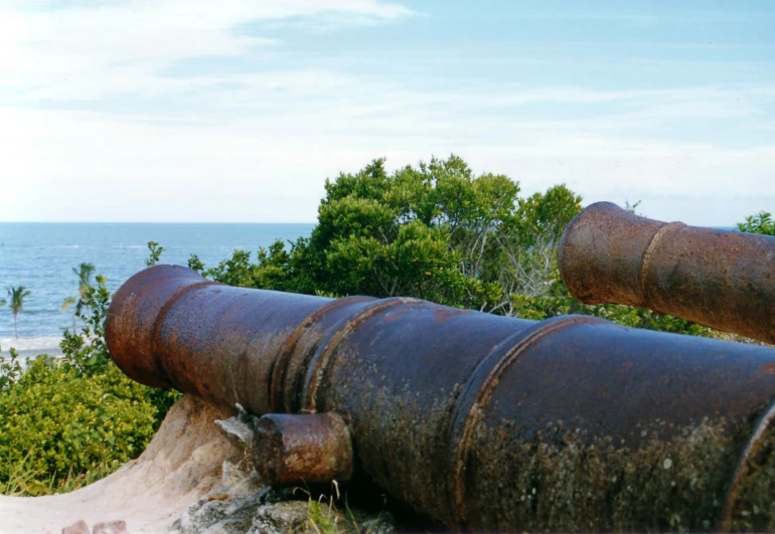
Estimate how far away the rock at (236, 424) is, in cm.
405.9
